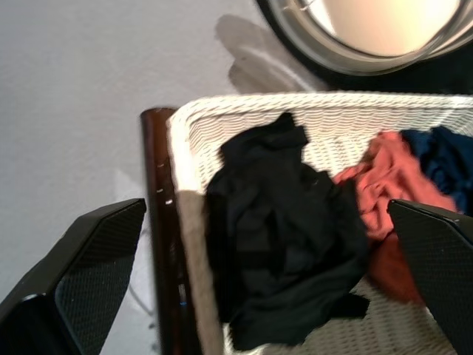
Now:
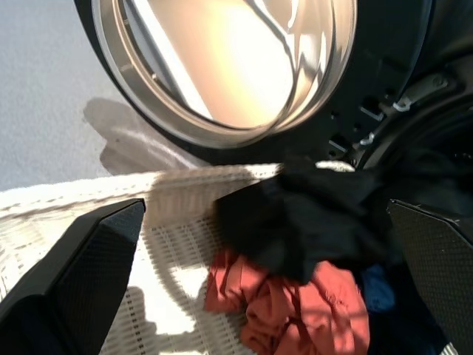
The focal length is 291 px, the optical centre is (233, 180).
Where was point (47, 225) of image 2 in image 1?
[226, 126]
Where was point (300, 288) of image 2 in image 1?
hidden
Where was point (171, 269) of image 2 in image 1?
hidden
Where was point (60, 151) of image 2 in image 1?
[197, 66]
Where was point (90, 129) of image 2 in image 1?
[221, 46]
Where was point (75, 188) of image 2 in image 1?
[250, 100]
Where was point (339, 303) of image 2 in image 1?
hidden
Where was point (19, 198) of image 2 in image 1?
[217, 104]
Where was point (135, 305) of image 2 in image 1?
hidden
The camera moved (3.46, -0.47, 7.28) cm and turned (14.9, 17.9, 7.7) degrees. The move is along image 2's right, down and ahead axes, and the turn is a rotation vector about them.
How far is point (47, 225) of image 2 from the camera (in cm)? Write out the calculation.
In image 1: (226, 126)
Lens distortion: small
Without the rotation = (226, 126) rotated by (-14.9, -17.9, -7.7) degrees = (129, 210)
Parallax in x = 129 - 47 = 82 px
Pixels from centre = 129 - 233 = -104 px
Depth = (focal length * move right - pixels from centre * move ahead) / parallax = (291 * 3.46 - (-104) * 7.28) / 82 = (1006.86 - (-757.12)) / 82 = 1763.98 / 82 = 21.5 cm
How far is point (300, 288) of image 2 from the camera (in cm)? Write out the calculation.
In image 1: hidden, so can't triangulate
Estimated depth: about 25.4 cm
